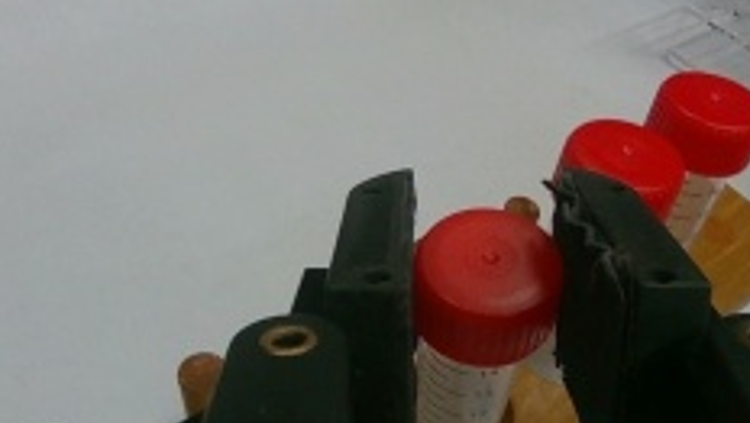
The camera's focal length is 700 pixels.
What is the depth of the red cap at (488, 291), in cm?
9.5
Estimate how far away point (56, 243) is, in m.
0.246
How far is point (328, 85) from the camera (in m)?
0.327
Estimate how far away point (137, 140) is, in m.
0.286
